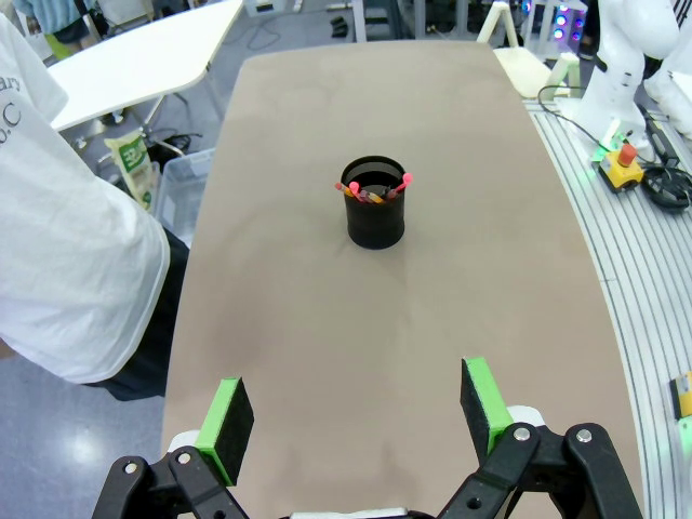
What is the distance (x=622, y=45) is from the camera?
22.33 inches

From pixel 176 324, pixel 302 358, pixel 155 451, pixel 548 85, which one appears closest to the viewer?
pixel 302 358

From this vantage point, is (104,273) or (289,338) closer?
(289,338)

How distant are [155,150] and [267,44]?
138.9 centimetres

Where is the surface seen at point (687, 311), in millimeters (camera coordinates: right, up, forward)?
(674, -84, 569)

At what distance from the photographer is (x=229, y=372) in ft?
1.541

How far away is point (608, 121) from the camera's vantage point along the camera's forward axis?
28.19 inches

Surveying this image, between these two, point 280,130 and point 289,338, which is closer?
point 289,338

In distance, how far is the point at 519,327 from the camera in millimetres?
465

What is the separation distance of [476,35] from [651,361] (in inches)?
94.40

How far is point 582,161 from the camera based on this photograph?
0.767m

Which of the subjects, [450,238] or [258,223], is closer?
[450,238]

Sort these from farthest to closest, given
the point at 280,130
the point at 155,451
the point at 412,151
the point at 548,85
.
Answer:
the point at 155,451 > the point at 548,85 > the point at 280,130 > the point at 412,151

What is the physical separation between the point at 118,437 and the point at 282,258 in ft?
4.423

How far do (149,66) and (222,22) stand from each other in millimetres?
271

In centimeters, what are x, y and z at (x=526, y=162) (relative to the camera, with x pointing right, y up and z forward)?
(29.9, 18.2, 60.2)

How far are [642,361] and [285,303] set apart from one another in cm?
61.5

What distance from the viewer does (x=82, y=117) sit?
854 mm

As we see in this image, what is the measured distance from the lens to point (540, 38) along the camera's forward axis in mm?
2094

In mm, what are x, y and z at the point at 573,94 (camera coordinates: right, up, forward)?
(642, 503, 917)

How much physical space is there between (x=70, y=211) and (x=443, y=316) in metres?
0.549

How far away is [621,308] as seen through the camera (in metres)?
0.597

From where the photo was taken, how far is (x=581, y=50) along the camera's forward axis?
91.94 inches
